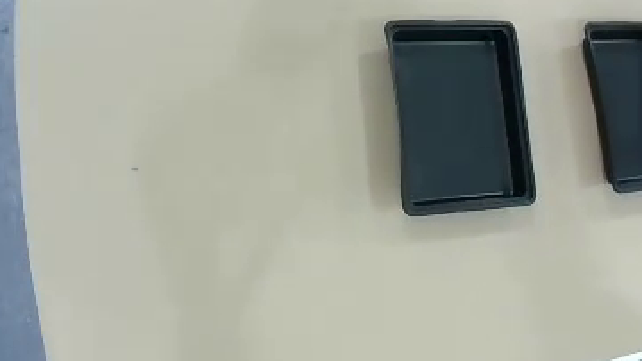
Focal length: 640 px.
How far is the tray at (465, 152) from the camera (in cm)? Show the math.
Real size ≈ 12.8 cm
Edges: (399, 119), (523, 107)
Apparent size = √((523 − 399)² + (119 − 107)²) = 125 px
Depth = focal length × real size ÷ apparent size = 640 × 12.8 ÷ 125 = 65.5 cm
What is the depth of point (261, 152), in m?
0.60
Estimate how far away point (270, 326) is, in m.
0.60
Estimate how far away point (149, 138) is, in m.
0.57
